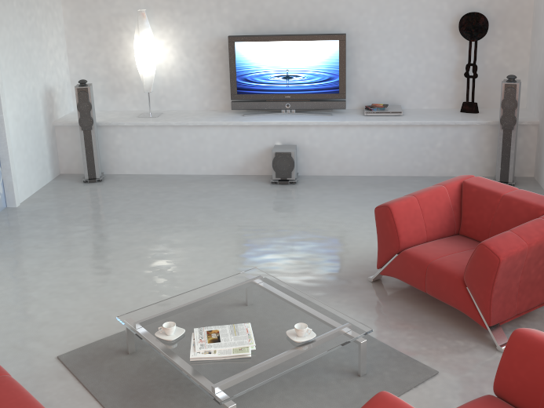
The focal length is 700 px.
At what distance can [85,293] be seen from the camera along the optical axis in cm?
537

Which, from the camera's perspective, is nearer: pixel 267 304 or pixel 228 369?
pixel 228 369

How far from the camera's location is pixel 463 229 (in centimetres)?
528

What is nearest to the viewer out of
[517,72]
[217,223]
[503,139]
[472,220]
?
[472,220]

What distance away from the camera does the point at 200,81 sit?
8.42 meters

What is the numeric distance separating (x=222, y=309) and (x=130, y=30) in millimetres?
4938

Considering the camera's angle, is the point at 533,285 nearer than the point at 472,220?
Yes

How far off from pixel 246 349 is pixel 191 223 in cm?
290

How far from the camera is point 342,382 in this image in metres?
4.17

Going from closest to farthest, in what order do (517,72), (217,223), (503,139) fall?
1. (217,223)
2. (503,139)
3. (517,72)

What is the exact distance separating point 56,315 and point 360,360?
7.41 feet

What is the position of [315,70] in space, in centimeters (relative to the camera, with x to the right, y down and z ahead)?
(50, -155, 797)

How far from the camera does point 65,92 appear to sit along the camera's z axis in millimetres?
8469

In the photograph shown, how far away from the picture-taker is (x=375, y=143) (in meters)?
7.81

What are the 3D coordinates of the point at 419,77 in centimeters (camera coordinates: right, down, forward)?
(173, -149, 810)

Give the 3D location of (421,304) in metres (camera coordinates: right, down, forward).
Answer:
(1.07, 0.72, 5.05)

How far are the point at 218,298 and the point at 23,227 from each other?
9.82 feet

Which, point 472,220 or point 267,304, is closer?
point 267,304

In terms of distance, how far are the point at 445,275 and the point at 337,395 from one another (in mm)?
1169

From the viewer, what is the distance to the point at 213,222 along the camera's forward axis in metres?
6.71

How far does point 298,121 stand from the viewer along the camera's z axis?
7.79 m

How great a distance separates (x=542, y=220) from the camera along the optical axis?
15.1 feet

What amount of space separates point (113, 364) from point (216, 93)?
467 cm
